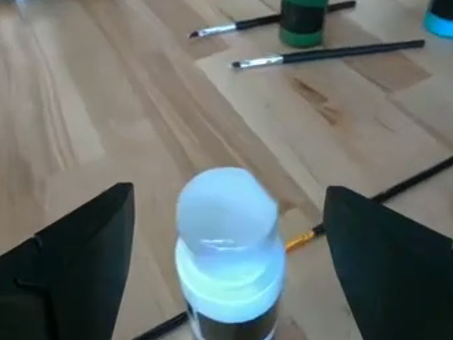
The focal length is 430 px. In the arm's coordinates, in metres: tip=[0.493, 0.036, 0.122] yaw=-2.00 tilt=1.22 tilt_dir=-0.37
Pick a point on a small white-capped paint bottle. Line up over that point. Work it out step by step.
Small white-capped paint bottle: pixel (231, 249)
Spot straight below the gripper: (234, 218)
Gap right in the picture: about -0.002 m
Gap up in the picture: about -0.008 m
Picture right, in the arm's axes = (cos(yaw), sin(yaw)) = (cos(-2.00), sin(-2.00)) = (-0.416, -0.909)
Picture up, in the arm's axes = (-sin(yaw), cos(yaw)) = (0.909, -0.416)
Move = gap right * picture right + gap up * picture up = -0.002 * (-0.416, -0.909) + (-0.008) * (0.909, -0.416) = (-0.006, 0.005) m
Target = tip + move = (0.493, 0.036) + (-0.006, 0.005) = (0.487, 0.041) m
Distance to move = sqrt((-0.006)^2 + 0.005^2) = 0.008 m
Lined up to begin with (within 0.02 m)? 0.008 < 0.02, so yes
